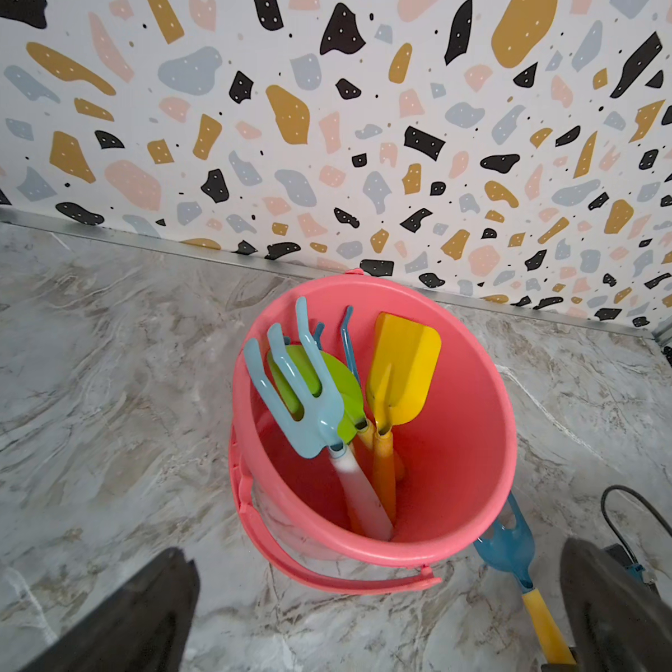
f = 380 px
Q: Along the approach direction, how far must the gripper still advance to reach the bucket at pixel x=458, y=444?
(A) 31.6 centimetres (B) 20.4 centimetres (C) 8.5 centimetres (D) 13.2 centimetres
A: (B) 20.4 centimetres
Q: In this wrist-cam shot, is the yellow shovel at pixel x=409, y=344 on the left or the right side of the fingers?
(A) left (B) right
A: (B) right
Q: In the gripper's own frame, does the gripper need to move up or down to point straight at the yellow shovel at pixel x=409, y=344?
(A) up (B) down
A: (B) down
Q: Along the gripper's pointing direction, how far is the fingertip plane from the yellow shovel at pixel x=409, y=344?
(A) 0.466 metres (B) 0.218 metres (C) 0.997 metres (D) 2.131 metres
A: (B) 0.218 metres
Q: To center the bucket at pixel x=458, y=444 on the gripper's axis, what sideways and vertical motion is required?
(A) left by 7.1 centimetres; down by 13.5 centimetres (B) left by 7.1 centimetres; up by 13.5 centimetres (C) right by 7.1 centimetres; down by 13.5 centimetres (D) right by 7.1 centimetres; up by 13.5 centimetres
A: (C) right by 7.1 centimetres; down by 13.5 centimetres
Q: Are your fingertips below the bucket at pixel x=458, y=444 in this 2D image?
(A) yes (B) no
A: (A) yes
